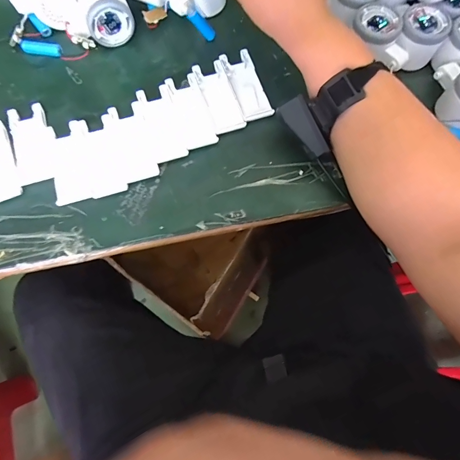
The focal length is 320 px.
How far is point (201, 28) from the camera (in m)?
0.425
